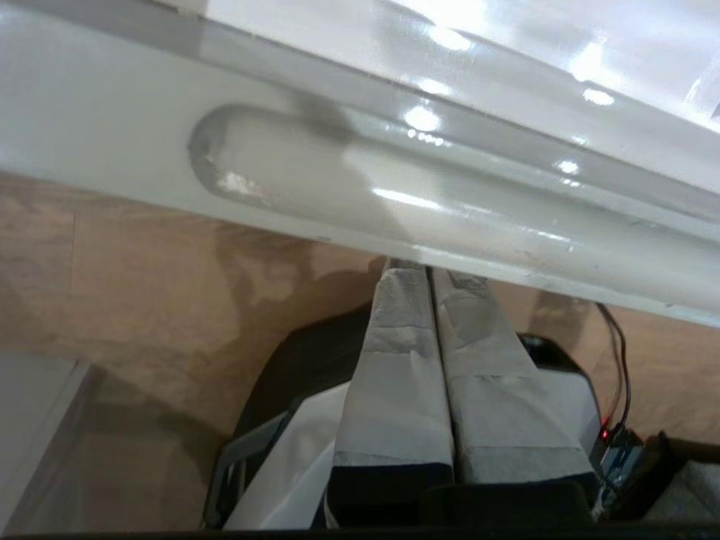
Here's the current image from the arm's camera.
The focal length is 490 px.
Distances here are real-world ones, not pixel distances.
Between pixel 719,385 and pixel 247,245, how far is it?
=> 106.4 centimetres
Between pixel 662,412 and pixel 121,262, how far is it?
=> 112.8 centimetres
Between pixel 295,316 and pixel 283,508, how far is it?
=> 28.5 centimetres
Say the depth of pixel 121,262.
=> 70.2 centimetres
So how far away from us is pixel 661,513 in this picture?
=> 99.4 centimetres
